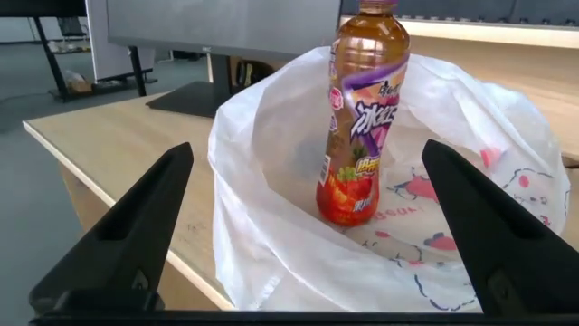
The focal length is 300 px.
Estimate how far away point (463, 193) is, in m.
0.094
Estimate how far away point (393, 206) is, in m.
0.334
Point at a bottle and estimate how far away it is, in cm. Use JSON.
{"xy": [371, 46], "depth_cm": 22.0}
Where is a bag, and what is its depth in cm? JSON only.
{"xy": [298, 263], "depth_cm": 21.4}
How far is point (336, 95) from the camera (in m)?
0.247
